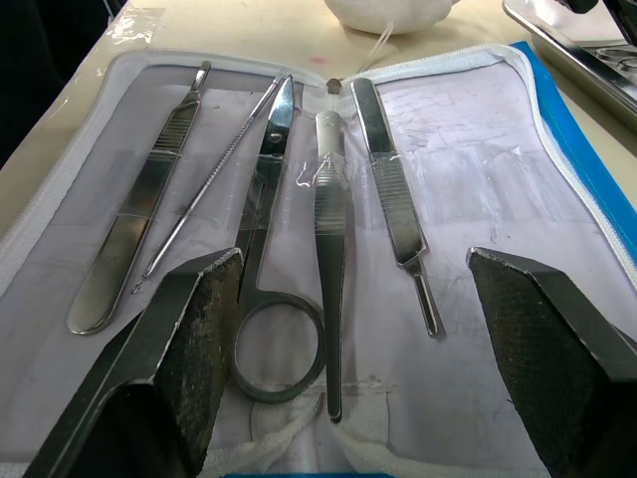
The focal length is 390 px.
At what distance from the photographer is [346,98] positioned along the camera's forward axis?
0.148 metres

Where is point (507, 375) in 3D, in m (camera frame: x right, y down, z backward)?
(0.041, 0.031, -0.084)

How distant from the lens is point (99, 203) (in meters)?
0.109

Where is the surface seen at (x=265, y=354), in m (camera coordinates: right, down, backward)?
(-0.012, 0.028, -0.090)

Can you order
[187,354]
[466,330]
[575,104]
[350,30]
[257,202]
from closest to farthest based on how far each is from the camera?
[187,354] < [466,330] < [257,202] < [575,104] < [350,30]

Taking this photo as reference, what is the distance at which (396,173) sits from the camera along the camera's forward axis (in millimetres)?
118

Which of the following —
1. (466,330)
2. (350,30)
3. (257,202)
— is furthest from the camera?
(350,30)

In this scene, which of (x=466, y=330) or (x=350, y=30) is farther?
(x=350, y=30)

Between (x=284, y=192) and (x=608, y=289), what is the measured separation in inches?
3.42

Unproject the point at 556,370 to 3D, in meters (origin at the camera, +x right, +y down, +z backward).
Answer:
(0.041, 0.023, -0.066)

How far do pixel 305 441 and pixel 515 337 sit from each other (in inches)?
1.90

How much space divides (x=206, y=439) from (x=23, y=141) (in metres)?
0.127

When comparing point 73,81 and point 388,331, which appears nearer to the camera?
point 388,331

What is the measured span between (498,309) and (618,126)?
0.111m

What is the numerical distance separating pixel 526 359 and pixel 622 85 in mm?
136

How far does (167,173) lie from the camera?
0.118 metres

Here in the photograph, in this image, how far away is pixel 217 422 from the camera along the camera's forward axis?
78 mm

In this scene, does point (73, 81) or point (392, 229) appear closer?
point (392, 229)

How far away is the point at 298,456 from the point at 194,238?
59 mm

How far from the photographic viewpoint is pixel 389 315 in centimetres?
9.1

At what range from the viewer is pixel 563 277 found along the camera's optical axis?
0.225 ft

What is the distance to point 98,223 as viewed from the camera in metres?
0.104

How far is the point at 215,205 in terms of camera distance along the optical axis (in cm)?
11.1
